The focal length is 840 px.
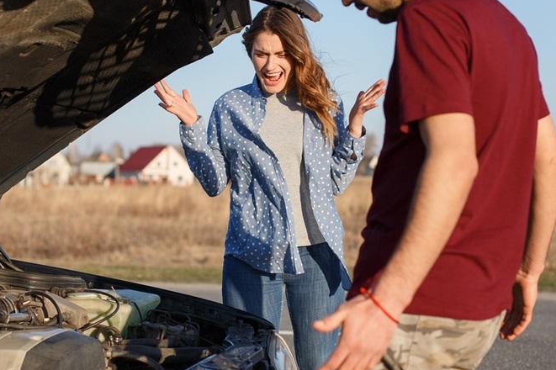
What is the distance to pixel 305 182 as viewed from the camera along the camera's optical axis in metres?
4.19

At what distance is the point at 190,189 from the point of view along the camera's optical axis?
2710cm

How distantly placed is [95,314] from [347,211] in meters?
18.3

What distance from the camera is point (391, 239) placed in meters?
2.35

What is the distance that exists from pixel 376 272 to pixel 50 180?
47992 millimetres

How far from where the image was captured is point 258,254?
408cm

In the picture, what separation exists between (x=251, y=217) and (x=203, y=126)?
1.67ft

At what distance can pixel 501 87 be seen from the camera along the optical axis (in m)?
2.24

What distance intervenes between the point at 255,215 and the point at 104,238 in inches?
524

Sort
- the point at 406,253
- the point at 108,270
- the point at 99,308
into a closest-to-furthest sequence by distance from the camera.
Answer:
the point at 406,253, the point at 99,308, the point at 108,270

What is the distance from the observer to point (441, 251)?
2.18m

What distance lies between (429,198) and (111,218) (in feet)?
66.3

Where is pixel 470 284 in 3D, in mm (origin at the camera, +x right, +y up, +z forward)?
(526, -272, 2322)

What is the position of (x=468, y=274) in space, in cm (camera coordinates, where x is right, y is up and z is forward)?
(52, -24, 232)

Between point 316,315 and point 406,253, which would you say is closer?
point 406,253

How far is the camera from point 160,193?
82.5 ft

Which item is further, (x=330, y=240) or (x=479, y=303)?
(x=330, y=240)

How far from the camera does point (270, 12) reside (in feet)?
13.6

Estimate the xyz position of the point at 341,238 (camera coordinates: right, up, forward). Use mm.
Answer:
(315, -267, 4223)

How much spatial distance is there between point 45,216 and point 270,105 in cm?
1863

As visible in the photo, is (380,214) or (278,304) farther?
(278,304)

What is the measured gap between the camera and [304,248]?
13.6 ft

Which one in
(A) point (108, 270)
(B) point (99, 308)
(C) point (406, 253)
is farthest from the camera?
(A) point (108, 270)
